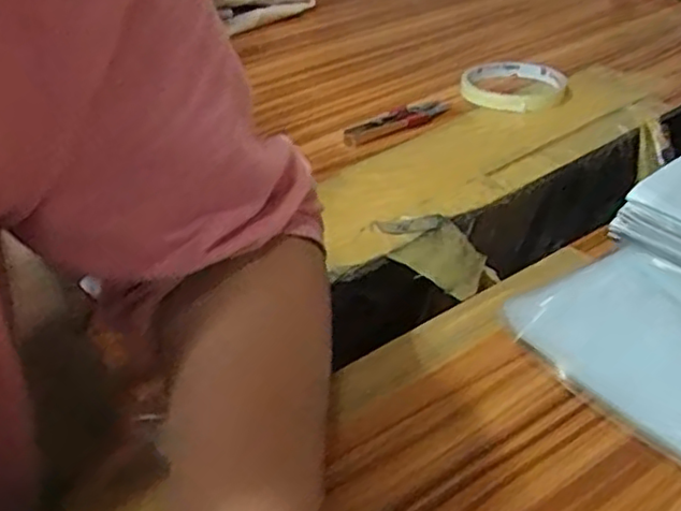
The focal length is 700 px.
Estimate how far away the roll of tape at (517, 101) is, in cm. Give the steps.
Edges: (460, 80), (565, 92)
Physical size ≈ 8.8 cm
Apparent size = sqrt((565 - 460)^2 + (92 - 80)^2) = 106 px
Distance = focal length * physical size / apparent size = 700 * 8.8 / 106 = 58.1 cm
